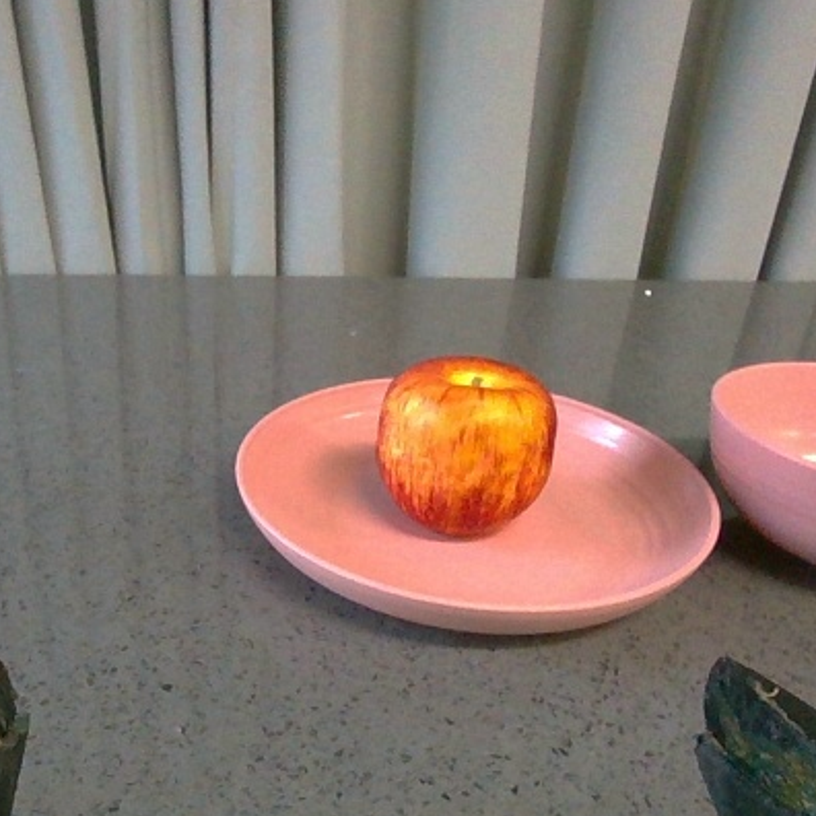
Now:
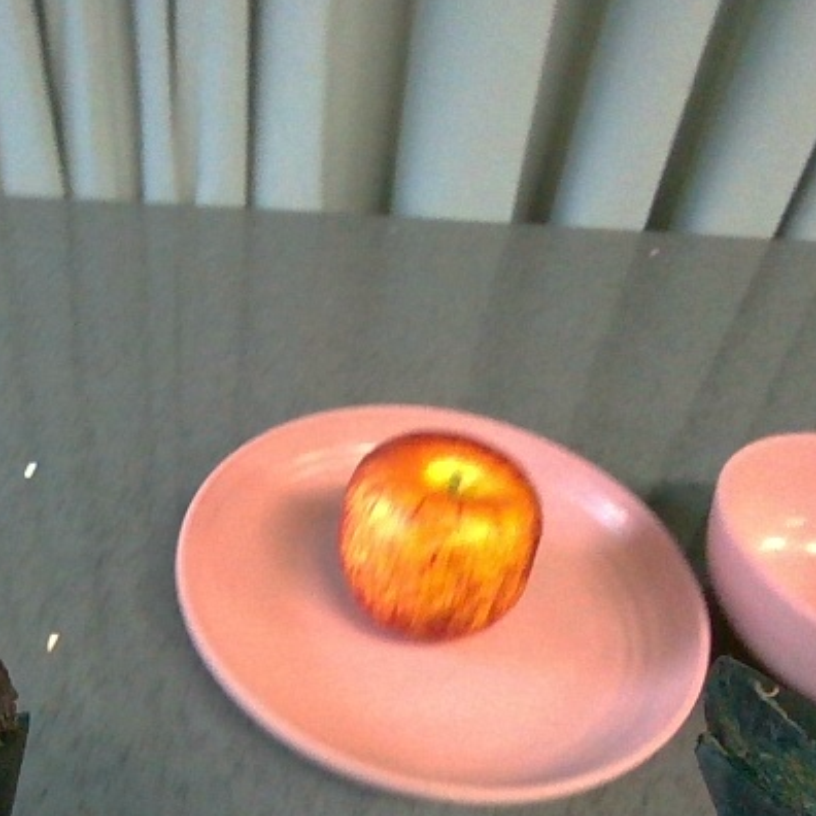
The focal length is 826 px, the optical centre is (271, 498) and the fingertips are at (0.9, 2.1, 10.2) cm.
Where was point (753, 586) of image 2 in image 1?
[753, 456]
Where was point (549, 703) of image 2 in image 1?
[579, 576]
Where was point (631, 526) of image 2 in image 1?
[642, 449]
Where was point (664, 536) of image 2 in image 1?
[673, 452]
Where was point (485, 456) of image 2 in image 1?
[501, 367]
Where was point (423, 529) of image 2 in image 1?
[450, 410]
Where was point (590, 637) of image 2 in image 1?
[612, 535]
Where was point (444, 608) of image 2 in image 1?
[475, 484]
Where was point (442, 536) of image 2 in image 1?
[467, 415]
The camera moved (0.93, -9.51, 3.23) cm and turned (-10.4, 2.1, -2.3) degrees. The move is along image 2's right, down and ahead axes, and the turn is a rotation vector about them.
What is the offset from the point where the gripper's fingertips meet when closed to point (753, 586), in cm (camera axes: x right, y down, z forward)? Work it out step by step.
Match in image 1: (753, 456)
Lens distortion: small
Corrected for the turn = (753, 456) rotated by (10.4, -2.1, 2.3) degrees = (728, 324)
Shift in y = 324 - 586 = -262 px
Pixels from centre = 324 - 498 = -174 px
Depth = (focal length * move down - pixels from centre * move ahead) / shift = (826 * (-9.51) - (-174) * 3.23) / (-262) = (-7855.26 - (-562.02)) / (-262) = -7293.24 / (-262) = 27.8 cm
Right of the camera ~ 16.4 cm
Down from the camera ~ 3.0 cm
From the fingertips = (right, down, depth) - fingertips = (16.4, 3.0, 27.8) - (0.9, 2.1, 10.2) = (15.5, 0.9, 17.6) cm
Would the fingertips close on that exact spot? no
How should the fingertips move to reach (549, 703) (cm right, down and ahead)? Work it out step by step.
Match in image 1: (579, 576)
Lens distortion: small
Corrected for the turn = (579, 576) rotated by (10.4, -2.1, 2.3) degrees = (544, 437)
Shift in y = 437 - 703 = -266 px
Pixels from centre = 437 - 498 = -61 px
Depth = (focal length * move down - pixels from centre * move ahead) / shift = (826 * (-9.51) - (-61) * 3.23) / (-266) = (-7855.26 - (-197.03)) / (-266) = -7658.23 / (-266) = 28.8 cm
Right of the camera = (x - centre x) * depth / focal length = (549 - 271) * 28.8 / 826 = 9.7 cm
Down from the camera = (y - centre y) * depth / focal length = (703 - 498) * 28.8 / 826 = 7.1 cm
From the fingertips = (right, down, depth) - fingertips = (9.7, 7.1, 28.8) - (0.9, 2.1, 10.2) = (8.8, 5.0, 18.6) cm
Would the fingertips close on that exact spot? no
